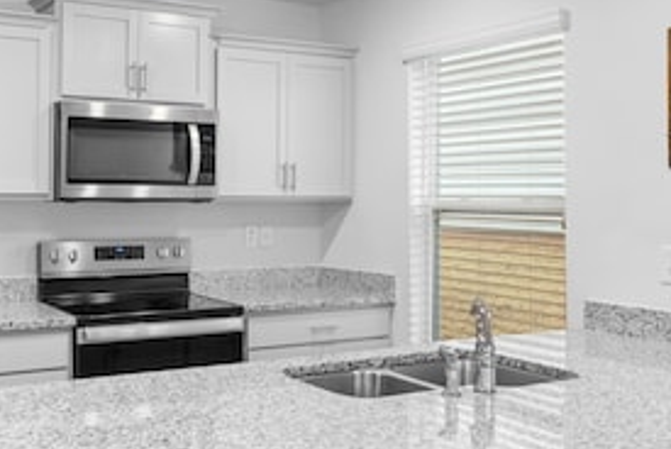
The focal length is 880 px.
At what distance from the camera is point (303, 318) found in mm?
3894

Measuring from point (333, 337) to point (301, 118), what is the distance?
1065 mm

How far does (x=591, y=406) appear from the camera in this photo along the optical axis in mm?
2005

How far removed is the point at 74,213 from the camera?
385cm

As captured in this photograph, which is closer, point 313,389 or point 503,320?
point 313,389

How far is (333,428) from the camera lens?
1743 mm

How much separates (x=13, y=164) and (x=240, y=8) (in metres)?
1.51

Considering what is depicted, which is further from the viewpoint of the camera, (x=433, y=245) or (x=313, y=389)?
(x=433, y=245)

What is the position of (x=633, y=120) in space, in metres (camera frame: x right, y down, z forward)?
(0.98, -0.35, 3.05)

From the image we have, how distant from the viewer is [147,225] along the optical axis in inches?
160

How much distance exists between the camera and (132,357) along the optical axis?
3.32m

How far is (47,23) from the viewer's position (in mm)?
3460

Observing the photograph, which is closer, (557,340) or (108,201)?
(557,340)

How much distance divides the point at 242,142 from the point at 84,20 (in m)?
0.94

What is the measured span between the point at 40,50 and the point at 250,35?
1.11m

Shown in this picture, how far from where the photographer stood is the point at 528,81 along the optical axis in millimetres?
3488

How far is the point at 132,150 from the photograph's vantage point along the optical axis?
3.65m

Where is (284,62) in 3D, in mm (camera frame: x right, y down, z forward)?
(-254, -781, 4178)

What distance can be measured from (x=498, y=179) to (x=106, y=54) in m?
1.71

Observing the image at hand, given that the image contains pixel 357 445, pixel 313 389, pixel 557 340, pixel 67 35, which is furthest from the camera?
pixel 67 35

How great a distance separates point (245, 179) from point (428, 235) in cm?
88

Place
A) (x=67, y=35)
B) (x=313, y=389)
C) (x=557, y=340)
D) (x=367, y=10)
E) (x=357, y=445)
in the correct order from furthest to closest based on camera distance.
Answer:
(x=367, y=10) > (x=67, y=35) > (x=557, y=340) > (x=313, y=389) > (x=357, y=445)

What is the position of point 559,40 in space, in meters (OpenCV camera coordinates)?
(0.81, -0.68, 3.32)
